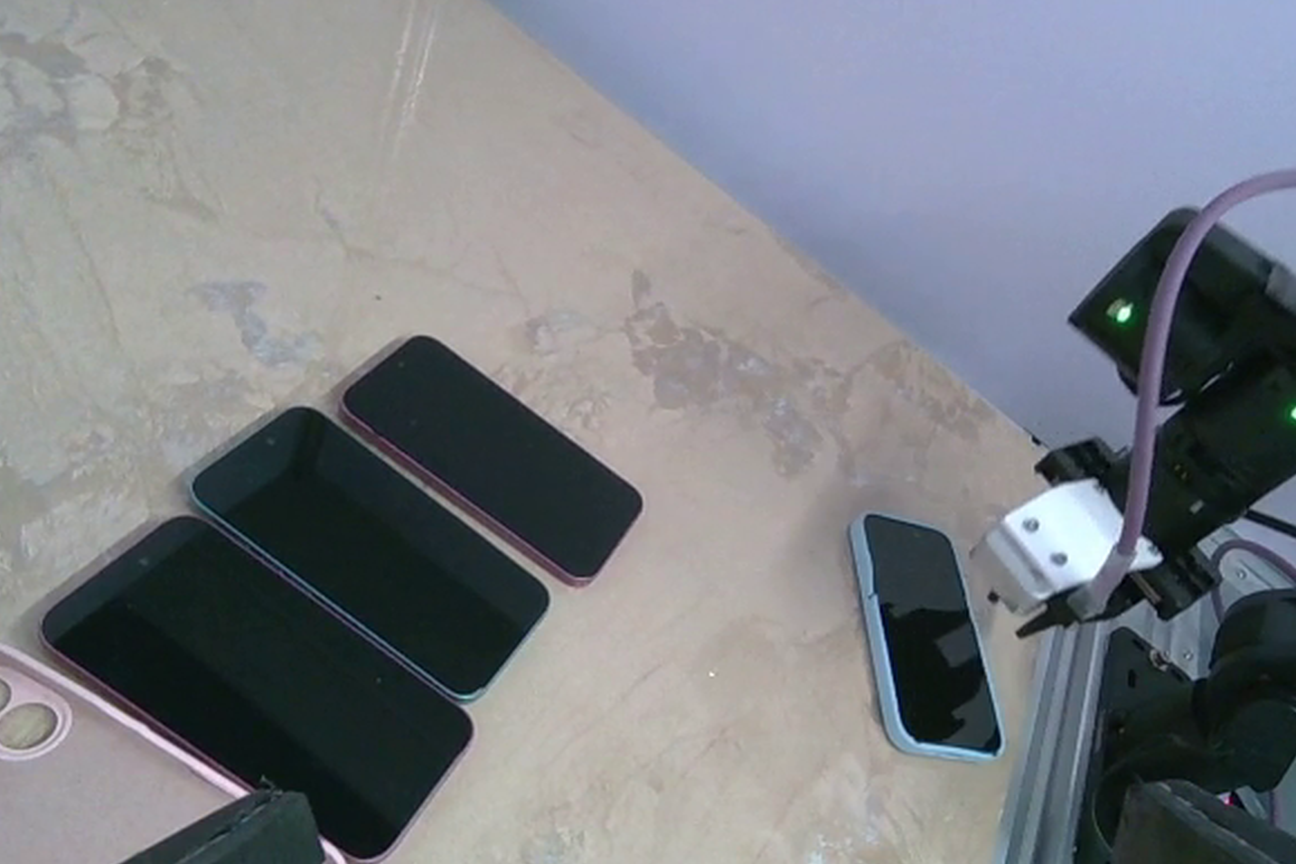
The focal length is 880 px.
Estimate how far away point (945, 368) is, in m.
0.697
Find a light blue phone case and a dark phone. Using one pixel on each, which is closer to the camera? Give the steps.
Light blue phone case: at (896, 735), depth ≈ 45.6 cm
Dark phone: at (216, 648), depth ≈ 32.1 cm
Compare the depths: 32.1 < 45.6
Answer: dark phone
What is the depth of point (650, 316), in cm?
55.7
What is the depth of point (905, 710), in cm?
46.4
